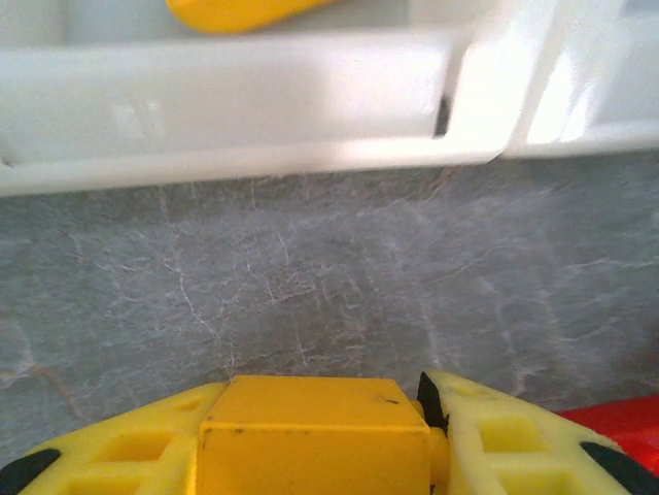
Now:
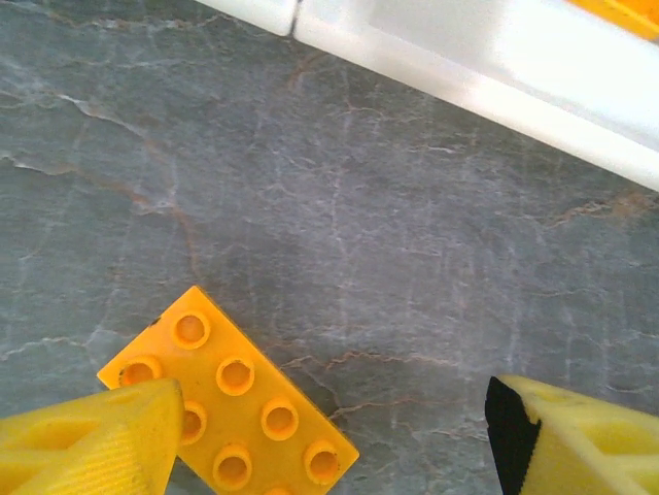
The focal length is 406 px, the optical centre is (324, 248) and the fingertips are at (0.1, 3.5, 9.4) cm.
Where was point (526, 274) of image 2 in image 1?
[420, 264]
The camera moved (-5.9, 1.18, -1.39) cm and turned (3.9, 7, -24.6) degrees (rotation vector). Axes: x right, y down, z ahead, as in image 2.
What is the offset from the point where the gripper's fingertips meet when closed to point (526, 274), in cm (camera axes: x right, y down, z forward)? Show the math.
Match in image 1: (420, 264)
Lens distortion: small
Corrected for the turn = (420, 264) rotated by (-3.9, -7, 24.6) degrees = (350, 318)
Shift in x = 350 - 526 = -176 px
Pixels from centre = 350 - 324 = 26 px
Depth = (focal length * move right - pixels from centre * move ahead) / shift = (406 * (-5.9) - 26 * (-1.39)) / (-176) = (-2395.4 - (-36.14)) / (-176) = -2359.26 / (-176) = 13.4 cm
Right of the camera = (x - centre x) * depth / focal length = (526 - 324) * 13.4 / 406 = 6.7 cm
Down from the camera = (y - centre y) * depth / focal length = (274 - 248) * 13.4 / 406 = 0.9 cm
From the fingertips = (right, down, depth) - fingertips = (6.7, 0.9, 13.4) - (0.1, 3.5, 9.4) = (6.6, -2.6, 4.0) cm
Would the fingertips close on that exact spot? no
